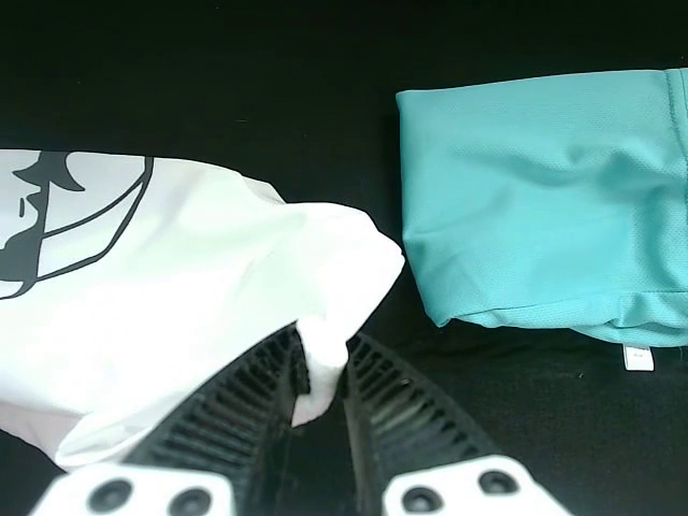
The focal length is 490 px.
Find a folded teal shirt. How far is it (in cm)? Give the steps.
Position in the image: (538, 192)
Edge pixels: (542, 77), (542, 328)
Apparent size = 328 - 77 = 251 px
Actual size: about 13.6 cm
Distance from the camera = focal length * actual size / apparent size = 490 * 13.6 / 251 = 26.5 cm
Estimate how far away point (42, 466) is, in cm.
25.0
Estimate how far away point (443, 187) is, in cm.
26.0
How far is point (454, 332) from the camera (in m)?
0.269
